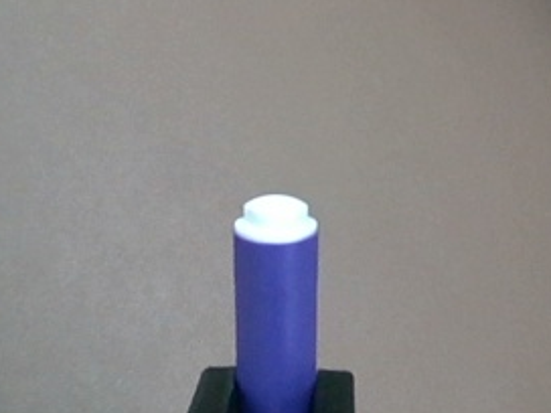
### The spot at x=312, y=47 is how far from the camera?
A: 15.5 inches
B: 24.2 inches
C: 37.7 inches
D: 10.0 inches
A

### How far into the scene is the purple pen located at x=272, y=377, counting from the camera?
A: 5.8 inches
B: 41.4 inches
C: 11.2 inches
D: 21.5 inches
A

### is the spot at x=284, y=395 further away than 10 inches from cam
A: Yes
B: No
B

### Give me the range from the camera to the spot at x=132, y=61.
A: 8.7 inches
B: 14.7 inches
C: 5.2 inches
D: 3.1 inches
B

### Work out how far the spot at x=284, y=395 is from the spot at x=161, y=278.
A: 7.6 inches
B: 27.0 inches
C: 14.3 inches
A

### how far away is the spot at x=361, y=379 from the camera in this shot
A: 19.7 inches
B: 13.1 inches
B

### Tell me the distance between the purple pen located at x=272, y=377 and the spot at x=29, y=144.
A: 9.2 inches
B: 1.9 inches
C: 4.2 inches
A

